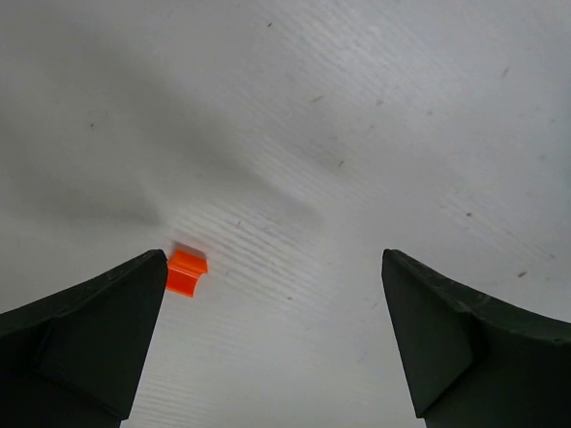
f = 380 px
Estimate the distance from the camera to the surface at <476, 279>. Roughly 22.9 centimeters from the viewpoint.
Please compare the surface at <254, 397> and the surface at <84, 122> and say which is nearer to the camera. The surface at <84, 122> is closer.
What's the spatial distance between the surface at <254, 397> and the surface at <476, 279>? ~15.2 centimeters
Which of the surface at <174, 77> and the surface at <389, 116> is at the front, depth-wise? The closer one is the surface at <174, 77>.
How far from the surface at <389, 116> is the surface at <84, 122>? Around 12.5 centimeters, point to point.
